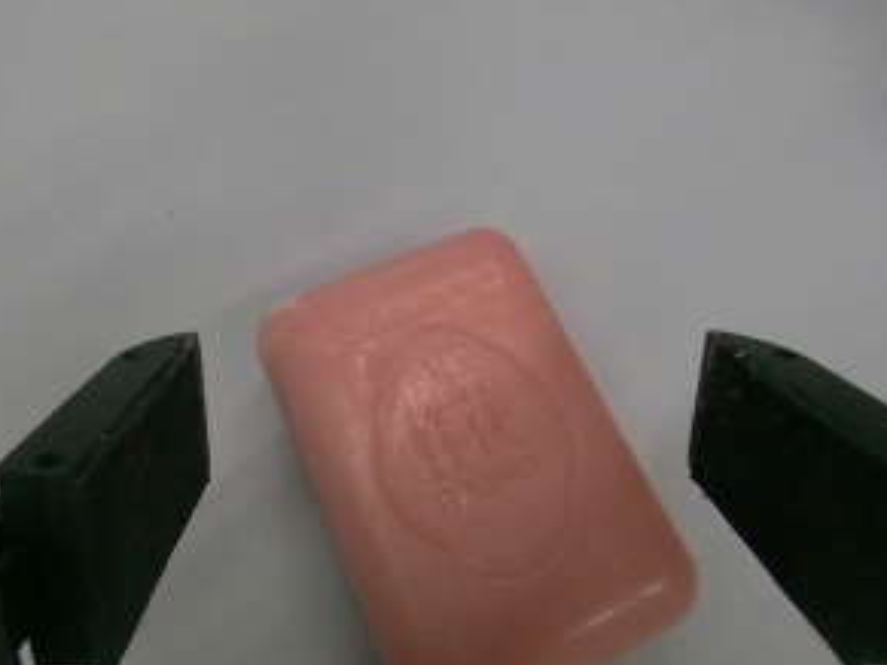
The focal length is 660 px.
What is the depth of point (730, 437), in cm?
8.9
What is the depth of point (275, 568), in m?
0.129
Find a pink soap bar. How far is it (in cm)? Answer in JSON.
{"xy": [516, 562], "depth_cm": 10.5}
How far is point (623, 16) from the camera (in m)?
0.179
